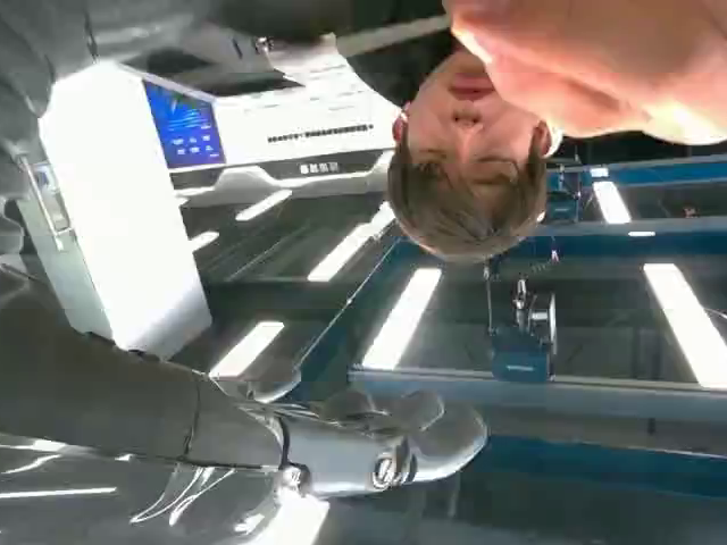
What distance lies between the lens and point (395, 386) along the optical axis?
2546 millimetres

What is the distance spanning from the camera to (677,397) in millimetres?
2121

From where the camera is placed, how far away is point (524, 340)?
213.9cm

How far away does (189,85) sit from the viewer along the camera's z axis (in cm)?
108.9

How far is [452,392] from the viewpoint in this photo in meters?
2.456

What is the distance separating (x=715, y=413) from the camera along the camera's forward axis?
6.869ft

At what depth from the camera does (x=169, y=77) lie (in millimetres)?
1094
